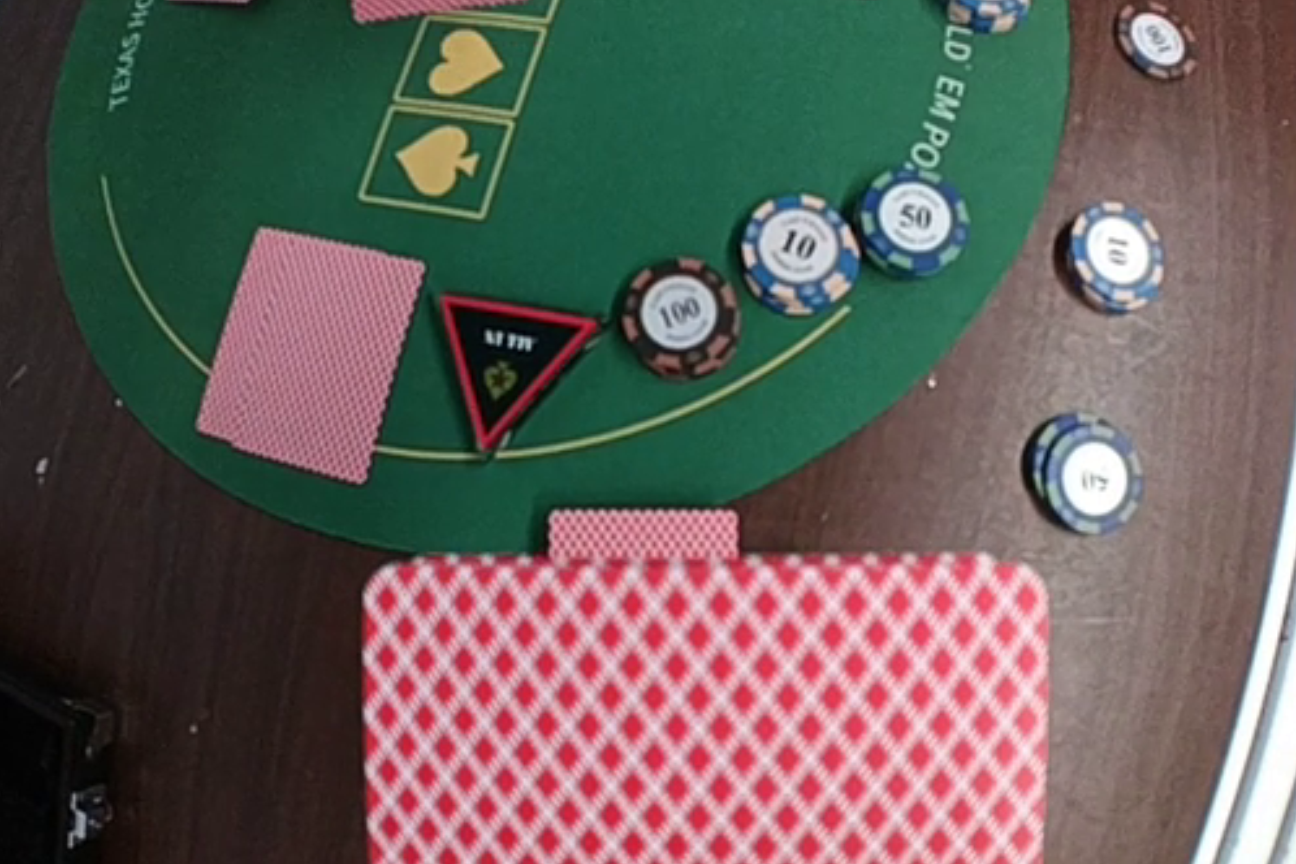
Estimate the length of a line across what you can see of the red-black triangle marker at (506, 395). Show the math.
True size ≈ 5.0 cm
Opposite edges: (499, 446), (520, 307)
Size in pixels = √((520 − 499)² + (446 − 307)²) = 141 px
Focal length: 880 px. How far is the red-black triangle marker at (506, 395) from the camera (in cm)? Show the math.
Depth = focal length × true size / size in pixels = 880 × 5.0 / 141 = 31.2 cm
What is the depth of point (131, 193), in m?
0.331
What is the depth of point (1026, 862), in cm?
7.0
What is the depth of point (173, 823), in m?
0.316
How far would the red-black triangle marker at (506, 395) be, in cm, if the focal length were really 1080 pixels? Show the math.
Depth = focal length × true size / size in pixels = 1080 × 5.0 / 141 = 38.3 cm
